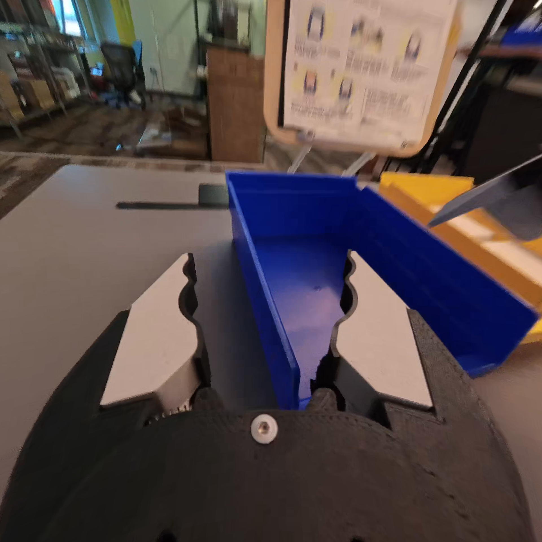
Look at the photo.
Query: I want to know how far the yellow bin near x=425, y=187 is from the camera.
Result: 43.6 cm.
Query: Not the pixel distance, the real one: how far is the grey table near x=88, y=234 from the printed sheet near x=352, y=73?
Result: 48.1 cm.
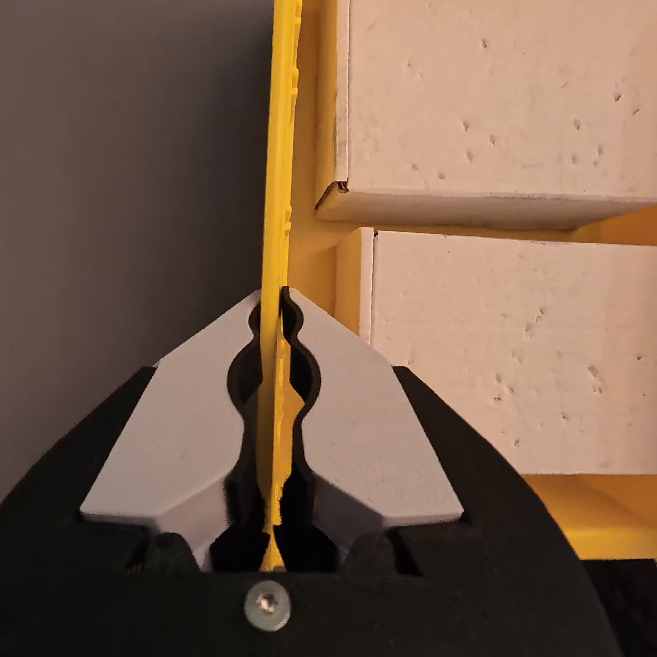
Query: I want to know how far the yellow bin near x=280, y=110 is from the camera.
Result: 11.7 cm.
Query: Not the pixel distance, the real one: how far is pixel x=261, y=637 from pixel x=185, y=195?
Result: 20.1 cm.
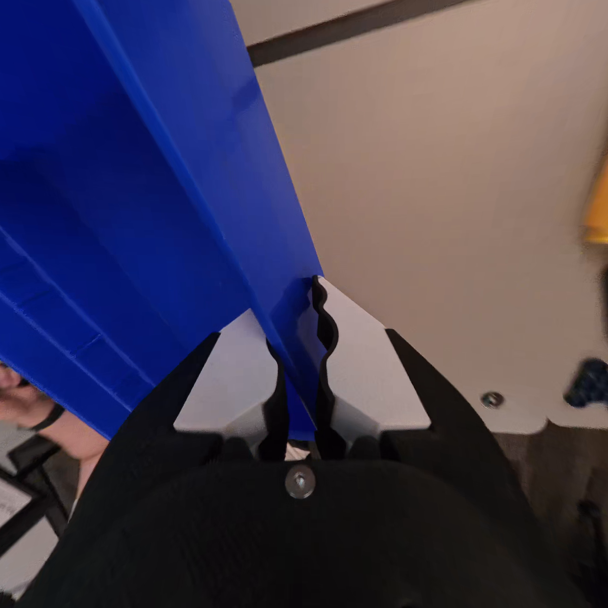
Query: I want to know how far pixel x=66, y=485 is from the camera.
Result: 148.0 cm.
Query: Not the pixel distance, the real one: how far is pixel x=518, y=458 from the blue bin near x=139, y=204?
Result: 175.3 cm.
